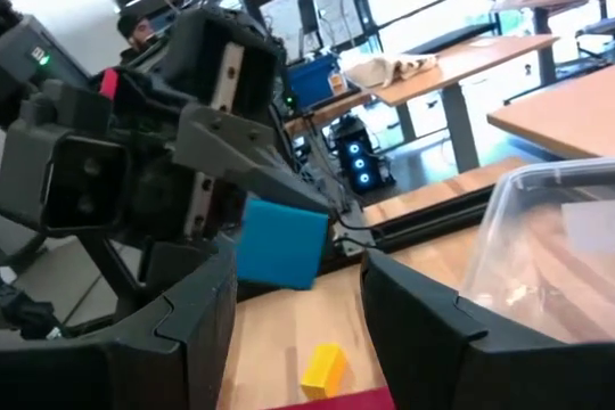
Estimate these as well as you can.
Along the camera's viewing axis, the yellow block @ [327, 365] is 432 mm out.
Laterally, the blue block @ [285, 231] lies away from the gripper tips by 5 mm to the left.
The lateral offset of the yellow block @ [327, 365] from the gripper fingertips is 55 mm to the right.
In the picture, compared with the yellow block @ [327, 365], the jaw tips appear higher.
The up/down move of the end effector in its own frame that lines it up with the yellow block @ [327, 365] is 274 mm down.
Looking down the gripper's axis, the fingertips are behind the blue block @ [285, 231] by 33 mm.
